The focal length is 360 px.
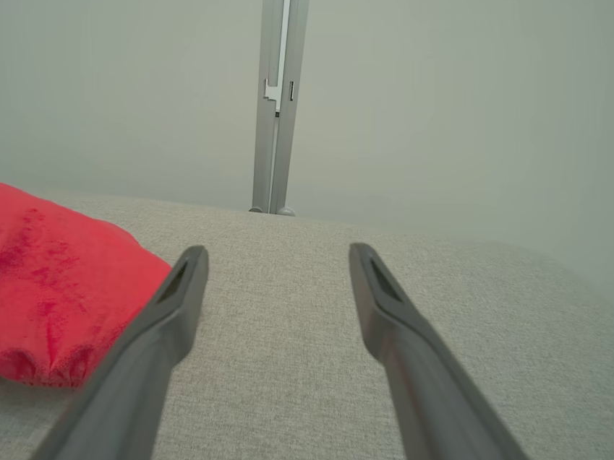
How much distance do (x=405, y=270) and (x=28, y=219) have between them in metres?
0.338

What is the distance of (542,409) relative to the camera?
0.860 feet

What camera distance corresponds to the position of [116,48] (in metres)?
0.641

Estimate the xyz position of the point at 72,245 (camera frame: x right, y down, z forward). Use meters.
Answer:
(-0.147, 0.010, 0.208)

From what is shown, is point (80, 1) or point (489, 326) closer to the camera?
point (489, 326)

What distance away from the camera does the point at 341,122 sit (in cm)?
70.8

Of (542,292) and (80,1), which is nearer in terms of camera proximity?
(542,292)

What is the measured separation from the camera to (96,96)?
26.86 inches

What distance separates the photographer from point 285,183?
772mm

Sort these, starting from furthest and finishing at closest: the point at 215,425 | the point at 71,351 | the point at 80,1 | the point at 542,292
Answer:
the point at 80,1 > the point at 542,292 > the point at 215,425 > the point at 71,351

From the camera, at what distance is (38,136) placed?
723mm

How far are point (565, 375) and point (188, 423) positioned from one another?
284 millimetres

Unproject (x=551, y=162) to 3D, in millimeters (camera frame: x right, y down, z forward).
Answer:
(461, -128, 725)

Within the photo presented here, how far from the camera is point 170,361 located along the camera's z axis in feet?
0.250

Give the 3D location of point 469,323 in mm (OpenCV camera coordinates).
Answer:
(141, 82, 330)

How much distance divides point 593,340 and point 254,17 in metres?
0.653

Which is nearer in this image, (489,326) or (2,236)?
(2,236)

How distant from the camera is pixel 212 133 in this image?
0.714 metres

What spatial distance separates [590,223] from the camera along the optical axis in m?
0.778

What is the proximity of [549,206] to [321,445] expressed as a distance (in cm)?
75.2

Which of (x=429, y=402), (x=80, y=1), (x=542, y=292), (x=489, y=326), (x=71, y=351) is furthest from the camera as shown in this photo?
(x=80, y=1)

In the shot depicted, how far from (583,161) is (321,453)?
768 millimetres

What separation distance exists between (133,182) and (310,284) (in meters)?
0.603
